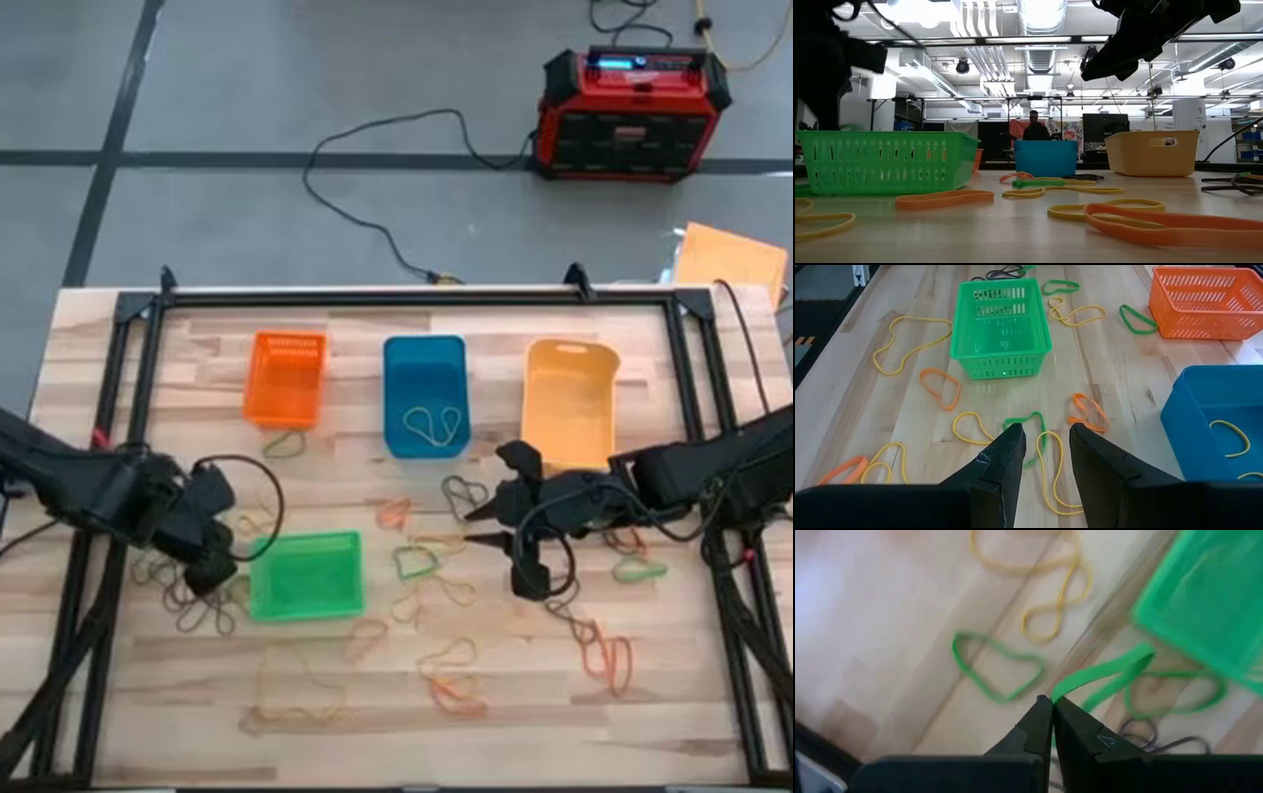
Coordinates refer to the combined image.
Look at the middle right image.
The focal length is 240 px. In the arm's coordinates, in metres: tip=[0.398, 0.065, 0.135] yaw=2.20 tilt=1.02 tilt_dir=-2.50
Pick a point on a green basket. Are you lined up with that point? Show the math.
Green basket: at (1002, 330)
Spot straight below the gripper: (1043, 507)
Gap right in the image ≈ -0.053 m
Gap up in the image ≈ 0.245 m
Image right, in the arm's axes = (cos(yaw), sin(yaw)) = (cos(2.20), sin(2.20)) = (-0.589, 0.808)
Image up, in the arm's axes = (-sin(yaw), cos(yaw)) = (-0.808, -0.589)
Move = gap right × image right + gap up × image up = -0.053 × (-0.589, 0.808) + 0.245 × (-0.808, -0.589) = (-0.167, -0.187) m
New position = tip + move = (0.398, 0.065) + (-0.167, -0.187) = (0.231, -0.122) m
Distance to move = √((-0.167)² + (-0.187)²) = 0.251 m
Lined up (within 0.02 m)? 0.251 ≥ 0.02, so no
